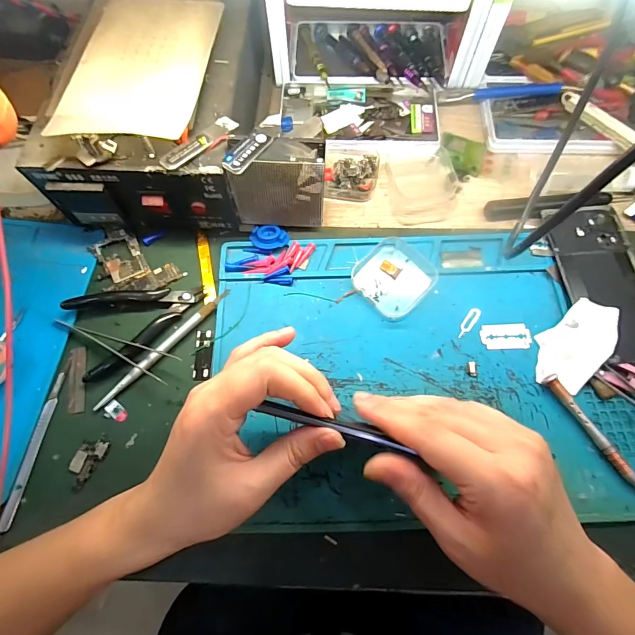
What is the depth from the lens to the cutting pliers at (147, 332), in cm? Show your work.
Opposite edges: (74, 329), (203, 289)
Physical size parallel to the image plane ≈ 12.0 cm
Apparent size = sqrt((203 - 74)^2 + (329 - 289)^2) = 135 px
Focal length ≈ 370 px
Depth = focal length * physical size / apparent size = 370 * 12.0 / 135 = 32.9 cm
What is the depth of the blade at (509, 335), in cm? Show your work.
Opposite edges: (480, 338), (531, 336)
Physical size parallel to the image plane ≈ 4.5 cm
Apparent size = sqrt((531 - 480)^2 + (338 - 336)^2) = 51 px
Depth = focal length * physical size / apparent size = 370 * 4.5 / 51 = 32.6 cm
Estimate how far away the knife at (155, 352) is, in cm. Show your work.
Opposite edges: (93, 411), (228, 292)
Physical size parallel to the image plane ≈ 15.6 cm
Apparent size = sqrt((228 - 93)^2 + (411 - 292)^2) = 180 px
Depth = focal length * physical size / apparent size = 370 * 15.6 / 180 = 32.1 cm
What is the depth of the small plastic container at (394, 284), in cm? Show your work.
Opposite edges: (368, 253), (420, 302)
Physical size parallel to the image plane ≈ 6.5 cm
Apparent size = sqrt((420 - 368)^2 + (302 - 253)^2) = 71 px
Depth = focal length * physical size / apparent size = 370 * 6.5 / 71 = 33.9 cm
